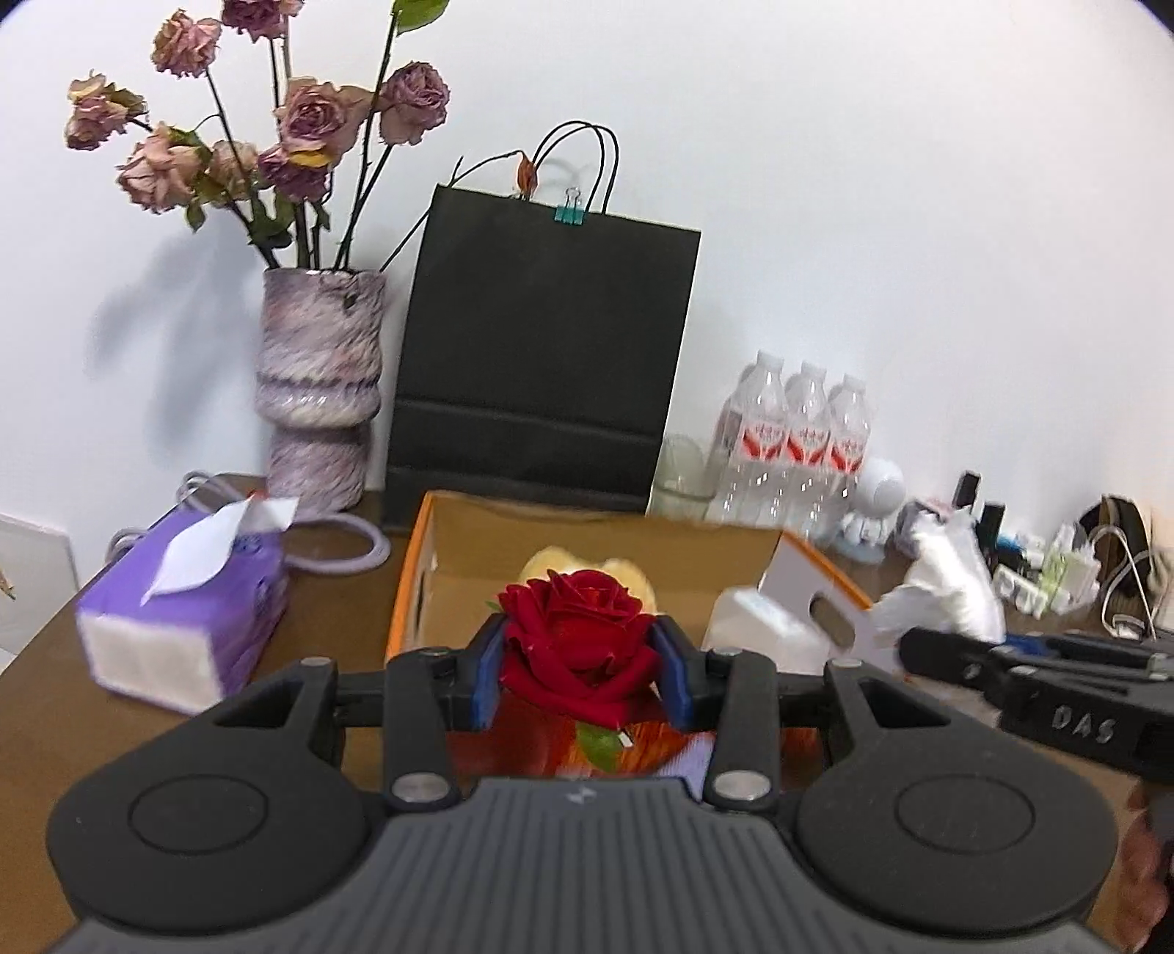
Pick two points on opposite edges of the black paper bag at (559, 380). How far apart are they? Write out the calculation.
Actual span: about 24.7 cm
Edges: (401, 353), (668, 400)
Span in pixels = sqrt((668 - 401)^2 + (400 - 353)^2) = 271 px
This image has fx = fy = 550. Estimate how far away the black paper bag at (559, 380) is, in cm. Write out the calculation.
Distance from the camera = focal length * actual span / span in pixels = 550 * 24.7 / 271 = 50.1 cm
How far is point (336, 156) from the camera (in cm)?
33.4
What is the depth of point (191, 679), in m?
0.227
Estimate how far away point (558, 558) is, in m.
0.388
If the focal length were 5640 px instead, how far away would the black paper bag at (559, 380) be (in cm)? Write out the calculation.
Distance from the camera = focal length * actual span / span in pixels = 5640 * 24.7 / 271 = 514.1 cm
